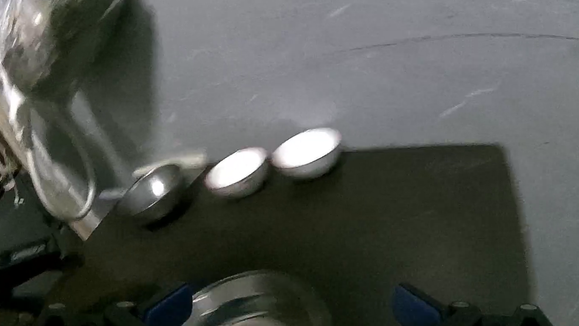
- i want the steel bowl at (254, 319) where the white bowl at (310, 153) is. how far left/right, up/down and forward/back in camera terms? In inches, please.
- Right: 2.2 inches, up: 6.5 inches and forward: 5.8 inches
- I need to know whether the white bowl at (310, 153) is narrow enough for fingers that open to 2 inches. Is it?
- Nope
